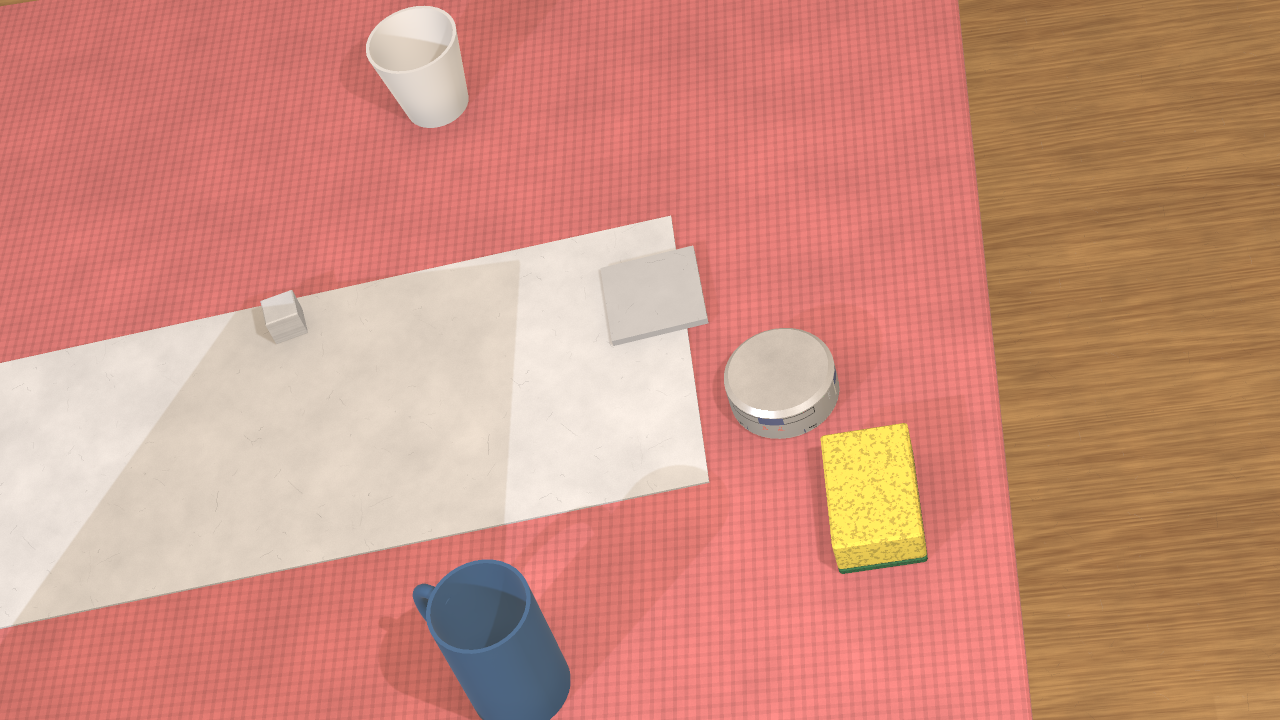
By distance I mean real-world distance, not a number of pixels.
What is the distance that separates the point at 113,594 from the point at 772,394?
0.538 m

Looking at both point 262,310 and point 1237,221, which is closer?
point 262,310

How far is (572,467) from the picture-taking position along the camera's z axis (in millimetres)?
1690

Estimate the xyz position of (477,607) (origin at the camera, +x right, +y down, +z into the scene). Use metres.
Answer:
(-0.115, 0.175, 1.556)

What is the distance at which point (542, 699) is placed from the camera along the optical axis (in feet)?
5.062

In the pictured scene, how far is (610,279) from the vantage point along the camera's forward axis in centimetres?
178.7

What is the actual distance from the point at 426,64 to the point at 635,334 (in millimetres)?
377

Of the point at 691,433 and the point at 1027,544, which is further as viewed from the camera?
the point at 1027,544

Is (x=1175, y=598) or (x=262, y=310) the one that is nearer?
(x=262, y=310)

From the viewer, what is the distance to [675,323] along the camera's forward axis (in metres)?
1.745

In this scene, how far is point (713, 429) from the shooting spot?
1.685 meters

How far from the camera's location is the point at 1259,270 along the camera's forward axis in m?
2.403

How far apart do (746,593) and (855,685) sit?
11.2 cm

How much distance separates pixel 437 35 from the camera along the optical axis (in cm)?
193.9

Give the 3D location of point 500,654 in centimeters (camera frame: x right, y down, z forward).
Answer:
(-9.4, 19.9, 148.1)

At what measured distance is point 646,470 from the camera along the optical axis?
1673 mm

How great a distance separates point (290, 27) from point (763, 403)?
0.691 metres
